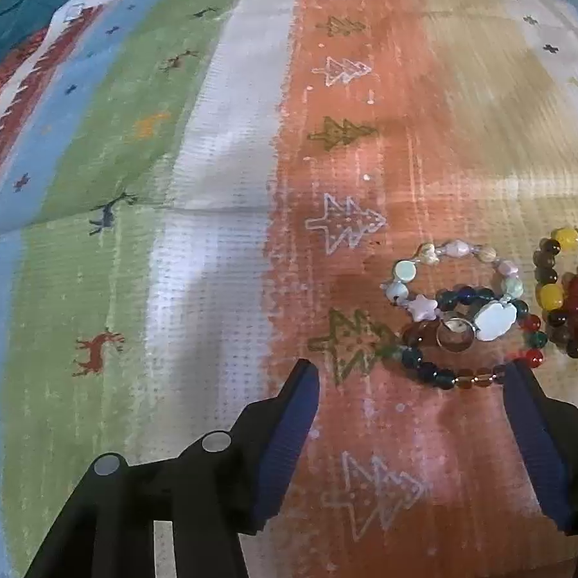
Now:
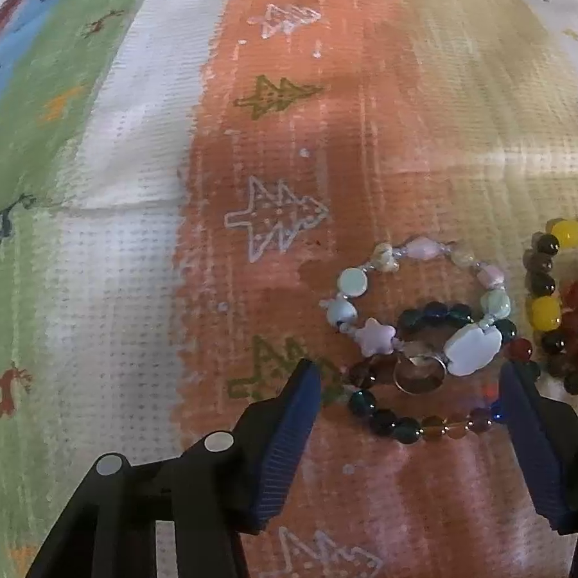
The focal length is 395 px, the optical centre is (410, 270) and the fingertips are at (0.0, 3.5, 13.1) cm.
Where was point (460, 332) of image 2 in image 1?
[485, 306]
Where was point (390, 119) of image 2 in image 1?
[430, 153]
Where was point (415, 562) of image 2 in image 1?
[450, 491]
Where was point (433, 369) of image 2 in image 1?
[465, 336]
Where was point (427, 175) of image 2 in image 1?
[459, 196]
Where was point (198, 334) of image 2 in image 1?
[284, 306]
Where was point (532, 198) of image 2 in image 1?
[539, 213]
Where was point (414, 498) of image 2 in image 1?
[450, 435]
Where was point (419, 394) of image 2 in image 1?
[455, 352]
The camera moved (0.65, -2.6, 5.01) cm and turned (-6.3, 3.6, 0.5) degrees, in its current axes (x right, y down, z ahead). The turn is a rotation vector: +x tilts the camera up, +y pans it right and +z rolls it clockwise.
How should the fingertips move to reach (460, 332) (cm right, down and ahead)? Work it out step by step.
Match in image 1: (485, 306)
Lens distortion: small
Corrected for the turn = (485, 306) rotated by (6.3, -3.6, -0.5) degrees = (459, 262)
Shift in y = 262 - 332 = -70 px
Pixels from centre = 262 - 270 = -8 px
Depth = (focal length · move down - pixels from centre · move ahead) / shift = (395 · (-2.6) - (-8) · 5.01) / (-70) = (-1027 - (-40.08)) / (-70) = -986.92 / (-70) = 14.1 cm
Right of the camera = (x - centre x) · depth / focal length = (460 - 410) · 14.1 / 395 = 1.8 cm
Down from the camera = (y - centre y) · depth / focal length = (332 - 270) · 14.1 / 395 = 2.2 cm
Offset = (right, down, depth) - fingertips = (1.8, 2.2, 14.1) - (0.0, 3.5, 13.1) = (1.8, -1.3, 1.0) cm
Would the fingertips close on that exact spot? maybe
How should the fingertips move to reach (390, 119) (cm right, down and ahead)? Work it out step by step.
Match in image 1: (430, 153)
Lens distortion: too large to triangulate
Depth by eye ≈ 17.2 cm
Right of the camera ≈ -0.9 cm
Down from the camera ≈ -7.0 cm
Offset = (right, down, depth) - fingertips = (-0.9, -7.0, 17.2) - (0.0, 3.5, 13.1) = (-0.9, -10.5, 4.1) cm
Would the fingertips close on that exact spot? no
